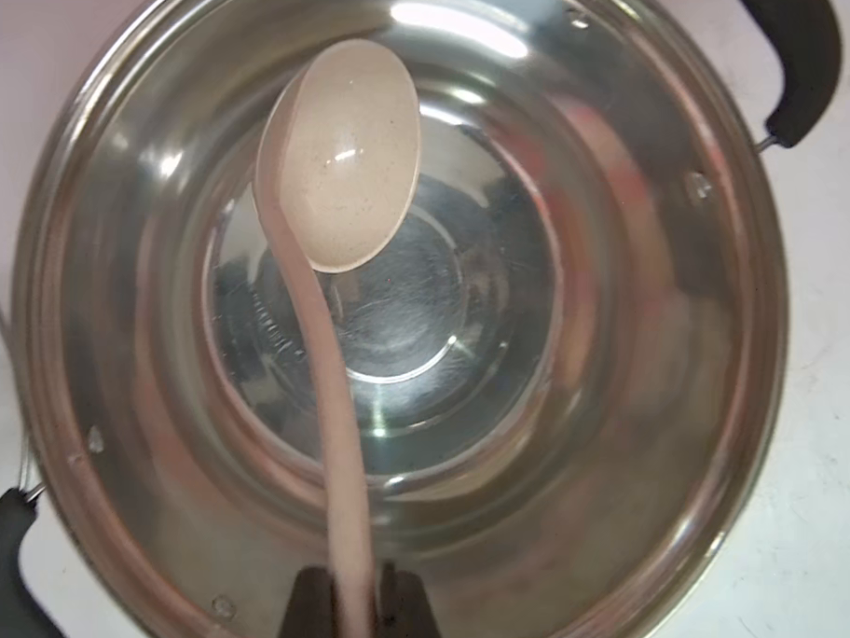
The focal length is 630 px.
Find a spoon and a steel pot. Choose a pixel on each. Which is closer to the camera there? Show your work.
Spoon: at (338, 153), depth ≈ 26.0 cm
Steel pot: at (562, 324), depth ≈ 33.1 cm
Compare the depths: 26.0 < 33.1
Answer: spoon
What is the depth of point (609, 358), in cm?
30.2
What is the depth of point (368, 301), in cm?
32.6
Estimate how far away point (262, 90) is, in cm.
26.4
